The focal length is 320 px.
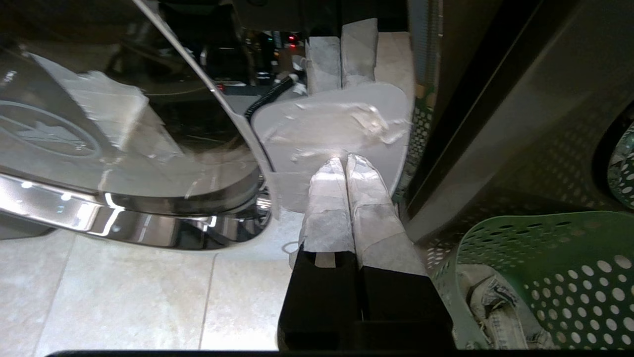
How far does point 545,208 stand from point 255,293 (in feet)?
1.866

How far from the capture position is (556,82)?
0.779 feet

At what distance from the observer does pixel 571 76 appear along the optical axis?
229mm

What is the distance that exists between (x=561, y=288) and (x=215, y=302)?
0.676m

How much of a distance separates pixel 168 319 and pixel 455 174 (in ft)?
2.141

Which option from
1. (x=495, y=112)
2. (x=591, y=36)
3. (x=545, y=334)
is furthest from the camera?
(x=545, y=334)

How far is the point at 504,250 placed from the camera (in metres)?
0.565

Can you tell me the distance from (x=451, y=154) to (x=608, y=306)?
0.361 meters

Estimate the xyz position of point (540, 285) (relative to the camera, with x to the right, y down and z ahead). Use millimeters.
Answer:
(425, 205, 602)

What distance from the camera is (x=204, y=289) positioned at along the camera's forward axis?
71.3 cm

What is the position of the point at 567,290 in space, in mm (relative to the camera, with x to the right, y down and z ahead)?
(431, 194, 543)

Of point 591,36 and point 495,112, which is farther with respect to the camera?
point 495,112

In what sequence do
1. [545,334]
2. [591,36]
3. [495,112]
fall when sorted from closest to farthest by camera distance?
[591,36] → [495,112] → [545,334]

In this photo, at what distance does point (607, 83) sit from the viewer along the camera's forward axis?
226 millimetres

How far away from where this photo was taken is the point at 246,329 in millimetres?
674

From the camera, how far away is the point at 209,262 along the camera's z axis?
0.739 meters

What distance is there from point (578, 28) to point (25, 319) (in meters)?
1.037

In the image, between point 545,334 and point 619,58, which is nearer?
point 619,58

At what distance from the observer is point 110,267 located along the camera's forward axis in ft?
2.434

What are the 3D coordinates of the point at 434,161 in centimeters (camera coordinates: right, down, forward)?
(15.6, -2.3, 42.6)

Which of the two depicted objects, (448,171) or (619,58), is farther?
(448,171)

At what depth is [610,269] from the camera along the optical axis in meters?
0.462

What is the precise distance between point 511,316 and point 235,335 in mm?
537
